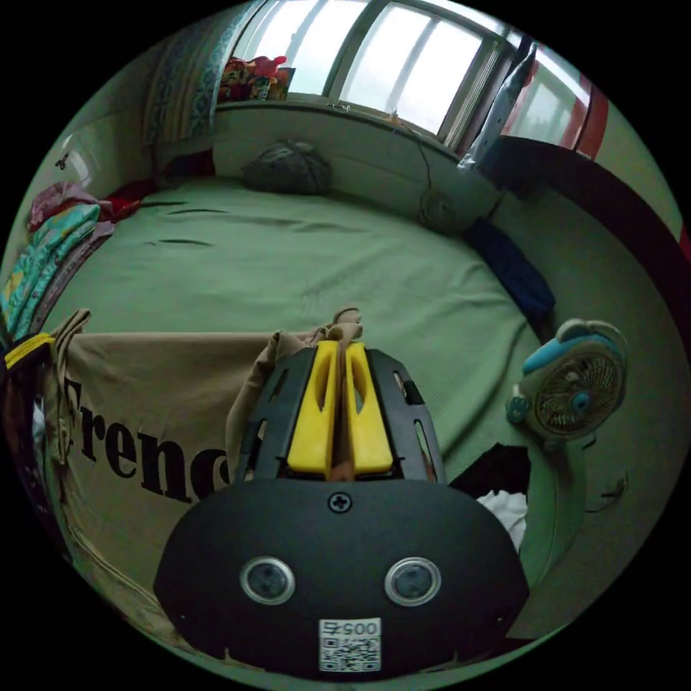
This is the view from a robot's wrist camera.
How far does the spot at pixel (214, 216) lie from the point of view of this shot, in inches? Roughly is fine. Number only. 19
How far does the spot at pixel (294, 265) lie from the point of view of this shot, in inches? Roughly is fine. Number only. 17
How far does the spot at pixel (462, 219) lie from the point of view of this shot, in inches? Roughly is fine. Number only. 38
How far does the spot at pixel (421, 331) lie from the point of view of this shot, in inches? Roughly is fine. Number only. 16
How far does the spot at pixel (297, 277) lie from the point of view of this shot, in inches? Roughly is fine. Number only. 16
